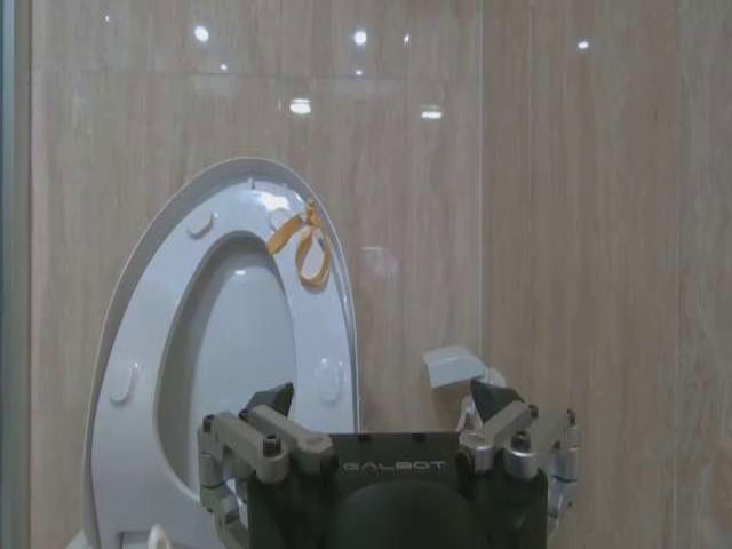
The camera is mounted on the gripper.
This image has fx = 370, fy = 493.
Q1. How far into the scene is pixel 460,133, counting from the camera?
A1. 87.2 cm.

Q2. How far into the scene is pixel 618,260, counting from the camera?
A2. 39.4 cm.

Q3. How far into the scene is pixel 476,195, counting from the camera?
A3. 86.2 cm.

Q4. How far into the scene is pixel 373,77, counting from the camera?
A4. 88.1 cm.

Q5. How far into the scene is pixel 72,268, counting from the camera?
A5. 82.7 cm.

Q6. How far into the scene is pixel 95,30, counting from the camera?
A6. 85.6 cm.

